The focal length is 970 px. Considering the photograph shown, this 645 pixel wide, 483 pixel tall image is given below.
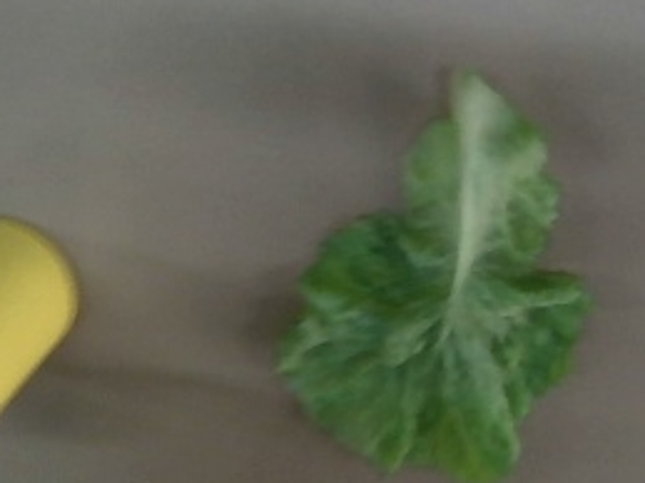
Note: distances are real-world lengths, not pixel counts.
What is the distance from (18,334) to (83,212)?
62 mm

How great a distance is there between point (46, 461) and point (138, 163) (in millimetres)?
145

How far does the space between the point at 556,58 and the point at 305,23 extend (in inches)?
3.72

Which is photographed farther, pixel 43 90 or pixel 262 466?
pixel 262 466

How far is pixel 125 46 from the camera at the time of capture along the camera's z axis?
0.369 meters

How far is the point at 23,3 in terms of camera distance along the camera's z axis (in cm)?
36.8

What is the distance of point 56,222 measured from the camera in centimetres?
39.5

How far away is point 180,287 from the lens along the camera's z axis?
1.314 ft

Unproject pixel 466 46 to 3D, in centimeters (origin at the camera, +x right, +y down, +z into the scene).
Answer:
(5.4, -7.3, 35.7)

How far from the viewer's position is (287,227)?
38.8 centimetres

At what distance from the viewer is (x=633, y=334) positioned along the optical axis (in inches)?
15.33

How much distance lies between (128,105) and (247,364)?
0.382ft

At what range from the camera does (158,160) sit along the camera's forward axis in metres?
0.383

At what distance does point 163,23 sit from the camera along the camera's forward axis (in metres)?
0.365

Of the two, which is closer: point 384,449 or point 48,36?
point 48,36

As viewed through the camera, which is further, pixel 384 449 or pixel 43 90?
pixel 384 449

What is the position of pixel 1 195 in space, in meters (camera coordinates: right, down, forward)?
(-0.126, -0.018, 0.394)

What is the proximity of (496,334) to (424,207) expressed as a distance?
0.062 m

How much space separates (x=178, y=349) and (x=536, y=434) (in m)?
0.157

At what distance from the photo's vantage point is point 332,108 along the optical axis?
370 millimetres

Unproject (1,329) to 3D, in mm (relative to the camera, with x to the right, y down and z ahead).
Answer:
(-110, 31, 342)
